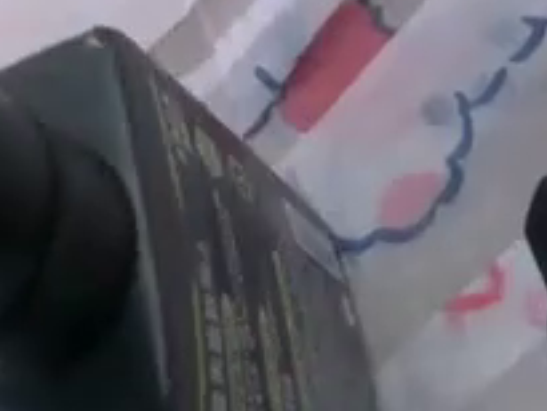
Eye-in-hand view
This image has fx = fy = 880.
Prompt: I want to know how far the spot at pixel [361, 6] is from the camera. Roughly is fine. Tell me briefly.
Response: Depth: 0.23 m.

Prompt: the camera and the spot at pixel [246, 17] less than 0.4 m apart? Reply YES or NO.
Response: YES

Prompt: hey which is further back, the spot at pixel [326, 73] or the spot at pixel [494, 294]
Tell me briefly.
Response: The spot at pixel [326, 73], it's more distant.

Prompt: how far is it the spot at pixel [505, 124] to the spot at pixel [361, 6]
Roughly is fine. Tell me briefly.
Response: The distance is about 0.05 m.

